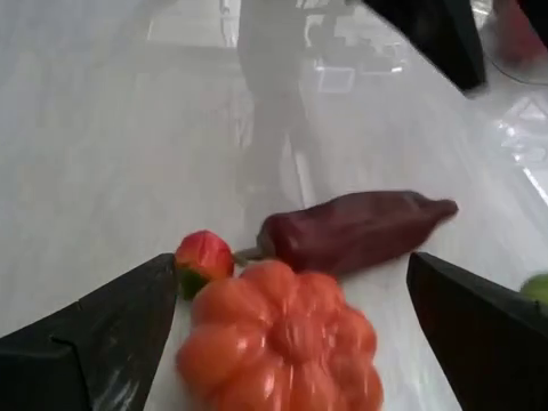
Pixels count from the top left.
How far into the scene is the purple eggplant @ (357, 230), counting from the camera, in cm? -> About 20.3 cm.
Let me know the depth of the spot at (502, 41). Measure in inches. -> About 15.8 in.
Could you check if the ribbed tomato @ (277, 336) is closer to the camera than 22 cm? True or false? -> True.
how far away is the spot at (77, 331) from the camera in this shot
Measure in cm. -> About 6.0 cm.
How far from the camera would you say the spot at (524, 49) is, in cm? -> About 38.4 cm.
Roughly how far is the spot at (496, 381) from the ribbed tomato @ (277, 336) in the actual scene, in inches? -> About 2.8 in.
